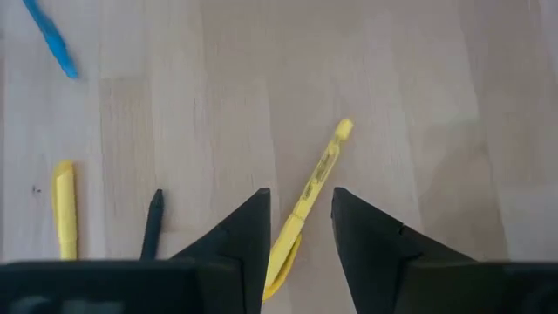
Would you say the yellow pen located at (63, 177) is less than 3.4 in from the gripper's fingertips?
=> nope
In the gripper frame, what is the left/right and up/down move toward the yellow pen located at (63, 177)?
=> 7.1 in to the left / 1.5 in down
